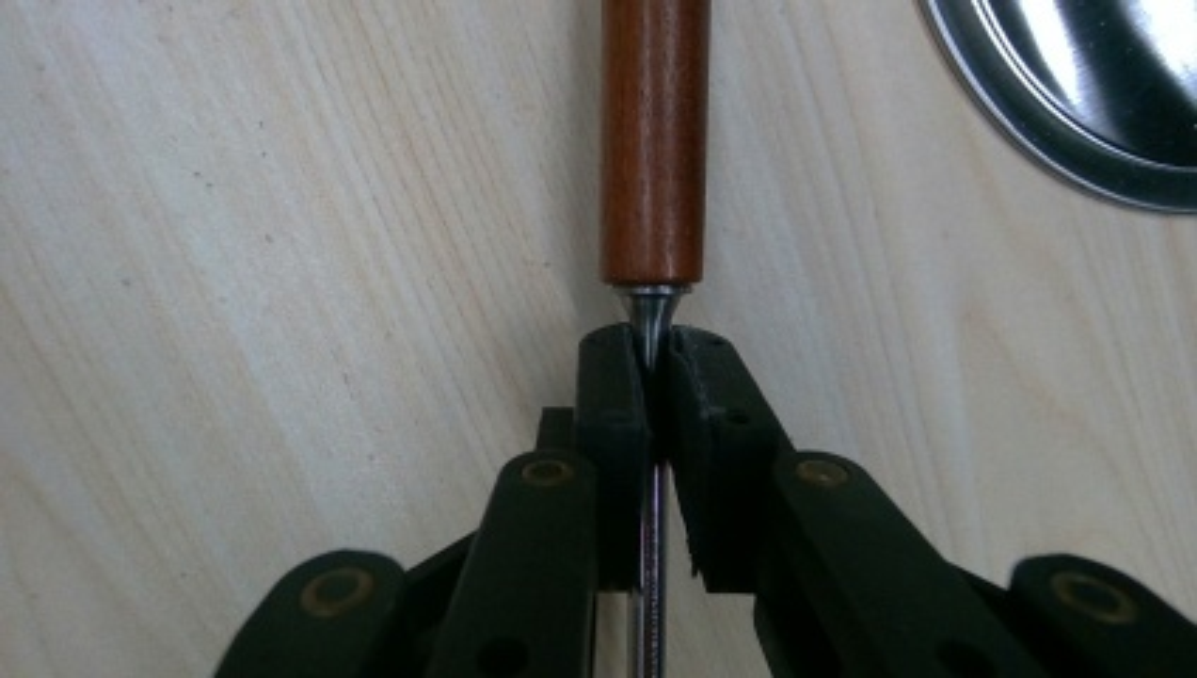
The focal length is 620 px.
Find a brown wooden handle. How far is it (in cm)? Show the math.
Location: (653, 29)
Endpoints: (602, 141), (703, 143)
Span in the image = √((703 - 602)² + (143 - 141)²) = 101 px
Real span ≈ 1.4 cm
Depth = focal length · real span / span in the image = 620 · 1.4 / 101 = 8.6 cm
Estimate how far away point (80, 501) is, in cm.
10.5
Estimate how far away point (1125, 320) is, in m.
0.133
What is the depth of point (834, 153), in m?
0.119
